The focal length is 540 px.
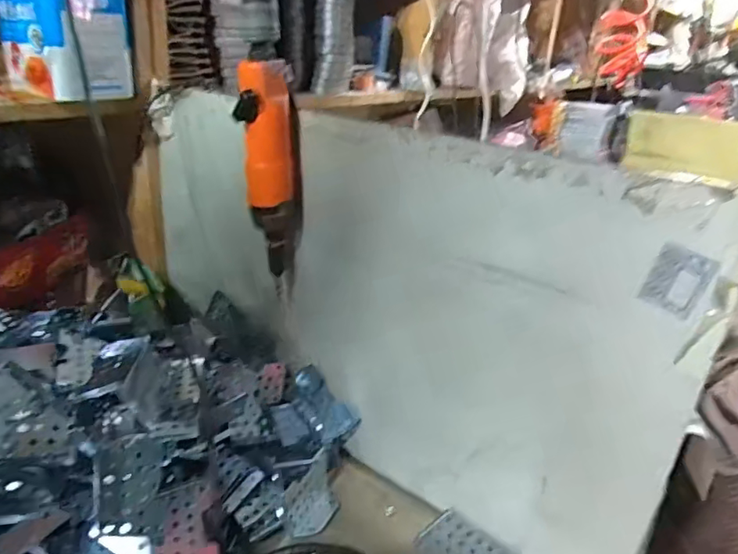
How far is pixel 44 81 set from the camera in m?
0.54

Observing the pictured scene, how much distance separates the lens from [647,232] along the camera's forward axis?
1.043 ft

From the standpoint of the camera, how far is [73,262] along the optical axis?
25.86 inches

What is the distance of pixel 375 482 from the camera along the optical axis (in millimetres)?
525

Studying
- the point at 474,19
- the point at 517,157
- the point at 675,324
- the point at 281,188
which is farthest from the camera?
the point at 474,19

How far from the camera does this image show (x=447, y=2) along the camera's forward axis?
1.20 metres

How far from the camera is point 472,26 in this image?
119.4 cm

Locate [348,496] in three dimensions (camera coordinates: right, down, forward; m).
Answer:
(-0.020, 0.204, 0.507)

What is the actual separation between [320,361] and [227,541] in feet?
0.60

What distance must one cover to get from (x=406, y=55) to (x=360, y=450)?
2.946 feet

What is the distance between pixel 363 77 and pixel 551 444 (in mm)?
814

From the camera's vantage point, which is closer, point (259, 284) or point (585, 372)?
point (585, 372)

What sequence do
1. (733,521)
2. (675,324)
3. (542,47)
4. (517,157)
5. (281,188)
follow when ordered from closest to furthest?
1. (675,324)
2. (517,157)
3. (281,188)
4. (733,521)
5. (542,47)

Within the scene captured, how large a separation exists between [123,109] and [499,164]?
17.59 inches

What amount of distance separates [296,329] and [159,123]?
0.29 meters

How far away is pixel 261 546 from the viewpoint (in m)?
0.44

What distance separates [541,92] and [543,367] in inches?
56.49

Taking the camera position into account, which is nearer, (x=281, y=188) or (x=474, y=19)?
(x=281, y=188)

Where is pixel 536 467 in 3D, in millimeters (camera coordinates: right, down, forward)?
(127, 145, 420)

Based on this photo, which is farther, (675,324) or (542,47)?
(542,47)

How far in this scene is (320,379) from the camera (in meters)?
0.56

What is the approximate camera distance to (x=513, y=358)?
1.335ft

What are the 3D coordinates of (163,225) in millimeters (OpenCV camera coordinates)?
(-252, -63, 657)
